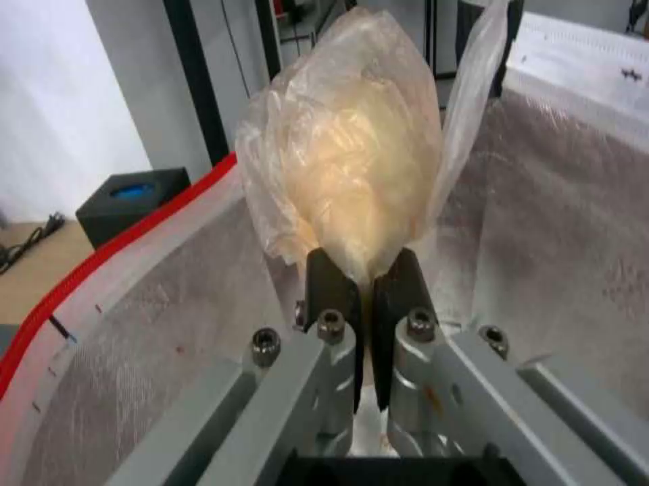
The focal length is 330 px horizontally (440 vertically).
**Question:** Which has the lower depth value, the bun bag at <345, 148> or the spot at <48, 387>? Answer in a sentence.
**Answer:** Out of the bun bag at <345, 148> and the spot at <48, 387>, closest to the camera is the bun bag at <345, 148>.

**Question:** closer one? the spot at <87, 244> / the spot at <437, 152>
Answer in a sentence.
**Answer:** Of the spot at <87, 244> and the spot at <437, 152>, the shallower in depth is the spot at <437, 152>.

**Question:** Please tell me the depth of the spot at <326, 219> as seen from the camera. Answer in a sentence.
**Answer:** The spot at <326, 219> has a depth from the camera of 12.3 centimetres.

**Question:** Find the distance between the spot at <101, 330> and the camera. Answer in a sentence.
**Answer:** Seen from the camera, the spot at <101, 330> lies at a depth of 21.5 centimetres.

**Question:** What depth would a depth sensor at the camera report for the spot at <366, 223>? Answer in a sentence.
**Answer:** From where the picture was taken, the spot at <366, 223> is about 12.0 centimetres away.

**Question:** Please report the distance between the lens and the spot at <117, 287>. Answer in a sentence.
**Answer:** The spot at <117, 287> is at a depth of 21.3 centimetres.

